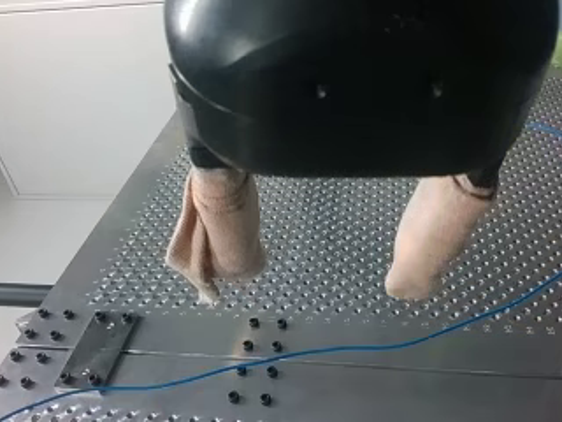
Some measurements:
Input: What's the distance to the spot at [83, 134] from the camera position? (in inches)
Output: 74.1 inches.
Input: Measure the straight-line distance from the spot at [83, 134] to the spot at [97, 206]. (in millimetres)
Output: 297 millimetres.
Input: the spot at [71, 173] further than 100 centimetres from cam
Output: Yes.
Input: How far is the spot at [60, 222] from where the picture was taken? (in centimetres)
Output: 199.0 centimetres.
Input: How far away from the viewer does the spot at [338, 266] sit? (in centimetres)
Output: 62.5 centimetres.
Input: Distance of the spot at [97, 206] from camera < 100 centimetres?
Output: No.
